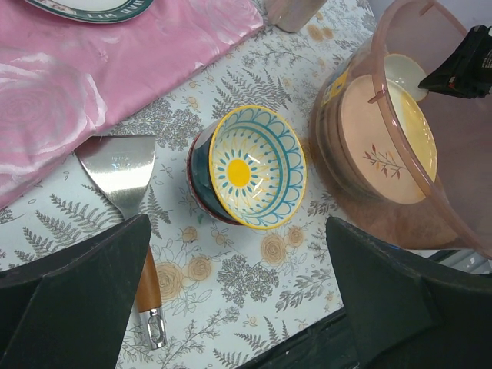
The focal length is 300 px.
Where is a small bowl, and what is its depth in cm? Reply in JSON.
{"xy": [257, 161], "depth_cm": 34.7}
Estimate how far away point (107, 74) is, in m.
0.33
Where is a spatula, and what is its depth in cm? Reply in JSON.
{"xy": [117, 161], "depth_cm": 32.3}
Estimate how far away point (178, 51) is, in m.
0.39
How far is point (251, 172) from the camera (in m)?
0.34
